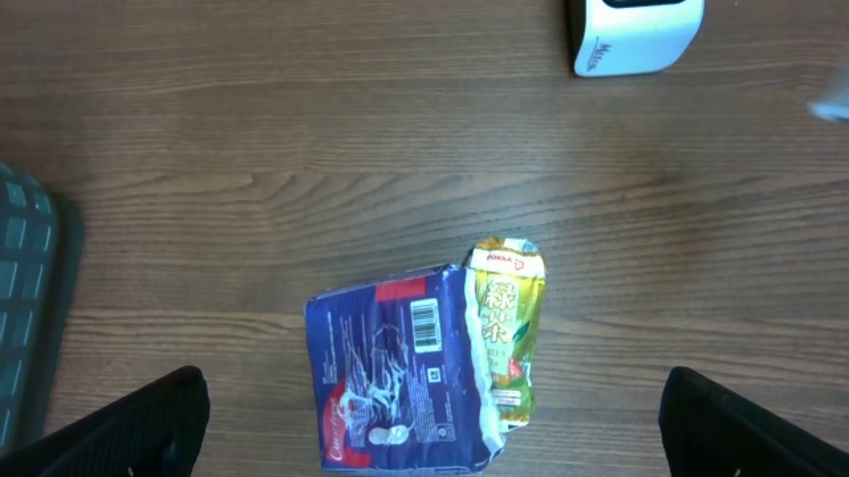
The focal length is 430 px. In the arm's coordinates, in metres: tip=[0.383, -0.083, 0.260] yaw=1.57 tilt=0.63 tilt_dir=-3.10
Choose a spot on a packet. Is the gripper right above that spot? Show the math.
Packet: pixel (506, 260)
Spot straight below the gripper: (433, 342)
Error right in the picture ≈ 0.054 m
Error up in the picture ≈ 0.058 m
Picture right, in the arm's axes = (cos(yaw), sin(yaw)) = (cos(1.57), sin(1.57)) = (0.001, 1.000)
Picture up, in the arm's axes = (-sin(yaw), cos(yaw)) = (-1.000, 0.001)
Move = error right × picture right + error up × picture up = 0.054 × (0.001, 1.000) + 0.058 × (-1.000, 0.001) = (-0.058, 0.054) m
New position = tip + move = (0.383, -0.083) + (-0.058, 0.054) = (0.325, -0.029) m
Distance to move = √((-0.058)² + 0.054²) = 0.079 m
Lined up (within 0.02 m)? 0.079 ≥ 0.02, so no
